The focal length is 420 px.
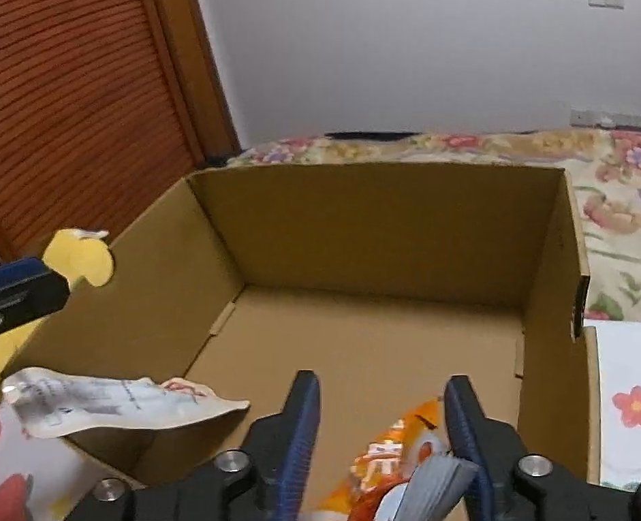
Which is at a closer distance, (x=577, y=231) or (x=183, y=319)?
(x=577, y=231)

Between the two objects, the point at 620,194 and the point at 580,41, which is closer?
the point at 620,194

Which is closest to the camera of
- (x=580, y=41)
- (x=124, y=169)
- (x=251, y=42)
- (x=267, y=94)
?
(x=124, y=169)

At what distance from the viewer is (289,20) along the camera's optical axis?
6.038ft

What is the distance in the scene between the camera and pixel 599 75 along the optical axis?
1465 millimetres

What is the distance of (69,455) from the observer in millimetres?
289

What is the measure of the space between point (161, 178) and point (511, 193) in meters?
1.08

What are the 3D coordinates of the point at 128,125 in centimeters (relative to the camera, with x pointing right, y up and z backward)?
(-52.2, 35.7, -99.8)

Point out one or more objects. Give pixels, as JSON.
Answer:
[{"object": "orange pouch", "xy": [379, 493]}]

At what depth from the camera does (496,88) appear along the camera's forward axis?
171.7 centimetres

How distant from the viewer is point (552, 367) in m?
0.18

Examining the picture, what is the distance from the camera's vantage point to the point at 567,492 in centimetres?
6.0

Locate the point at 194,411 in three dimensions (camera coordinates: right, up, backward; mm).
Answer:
(-85, -96, -253)

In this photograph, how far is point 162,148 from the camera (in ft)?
3.69

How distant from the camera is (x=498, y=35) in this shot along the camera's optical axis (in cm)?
154.9

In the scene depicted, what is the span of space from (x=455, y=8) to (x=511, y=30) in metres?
0.27

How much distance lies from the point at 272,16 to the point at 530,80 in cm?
128.9

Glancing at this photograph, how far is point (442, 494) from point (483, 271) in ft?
0.81
